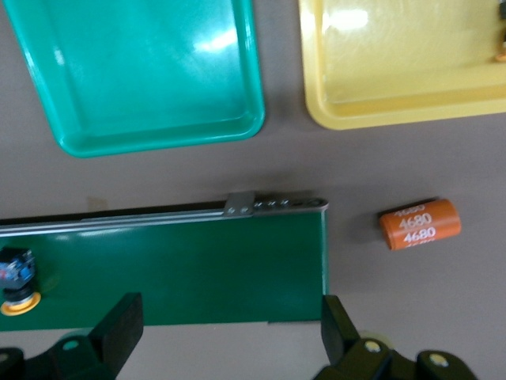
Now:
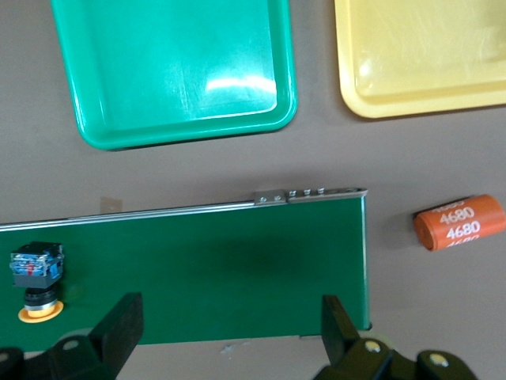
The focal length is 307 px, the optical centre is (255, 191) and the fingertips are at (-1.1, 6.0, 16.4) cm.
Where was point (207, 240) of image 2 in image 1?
[181, 246]
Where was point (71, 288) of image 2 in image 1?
[46, 281]
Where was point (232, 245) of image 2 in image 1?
[204, 249]
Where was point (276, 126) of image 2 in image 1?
[244, 136]
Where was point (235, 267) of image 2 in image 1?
[207, 268]
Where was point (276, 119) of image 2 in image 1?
[244, 130]
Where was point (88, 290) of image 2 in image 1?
[62, 284]
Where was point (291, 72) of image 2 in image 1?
[257, 85]
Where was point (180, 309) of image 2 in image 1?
[159, 300]
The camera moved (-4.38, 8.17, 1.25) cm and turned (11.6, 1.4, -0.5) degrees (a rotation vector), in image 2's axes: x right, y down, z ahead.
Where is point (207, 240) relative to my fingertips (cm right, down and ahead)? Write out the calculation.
In image 1: (181, 246)
Lens distortion: small
Without the rotation = (181, 246) rotated by (-11.6, -1.4, 0.5) degrees = (168, 313)
Shift in y = 313 - 240 = 73 px
Pixels from centre = 313 - 191 = 122 px
Depth = (focal length * move down - pixels from centre * move ahead) / shift = (307 * 8.17 - 122 * 1.25) / 73 = (2508.19 - 152.5) / 73 = 2355.69 / 73 = 32.3 cm
Right of the camera = (x - centre x) * depth / focal length = (207 - 255) * 32.3 / 307 = -5.1 cm
Down from the camera = (y - centre y) * depth / focal length = (240 - 191) * 32.3 / 307 = 5.2 cm
Offset = (right, down, depth) - fingertips = (-5.1, 5.2, 32.3) - (-1.1, 6.0, 16.4) = (-4.0, -0.8, 15.9) cm
Would closing now pinch that exact spot? no
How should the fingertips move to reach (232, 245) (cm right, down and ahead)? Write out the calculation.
In image 1: (204, 249)
Lens distortion: small
Without the rotation = (204, 249) rotated by (-11.6, -1.4, 0.5) degrees = (192, 317)
Shift in y = 317 - 245 = 72 px
Pixels from centre = 317 - 191 = 126 px
Depth = (focal length * move down - pixels from centre * move ahead) / shift = (307 * 8.17 - 126 * 1.25) / 72 = (2508.19 - 157.5) / 72 = 2350.69 / 72 = 32.6 cm
Right of the camera = (x - centre x) * depth / focal length = (232 - 255) * 32.6 / 307 = -2.4 cm
Down from the camera = (y - centre y) * depth / focal length = (245 - 191) * 32.6 / 307 = 5.7 cm
Offset = (right, down, depth) - fingertips = (-2.4, 5.7, 32.6) - (-1.1, 6.0, 16.4) = (-1.3, -0.3, 16.2) cm
Would closing now pinch that exact spot? no
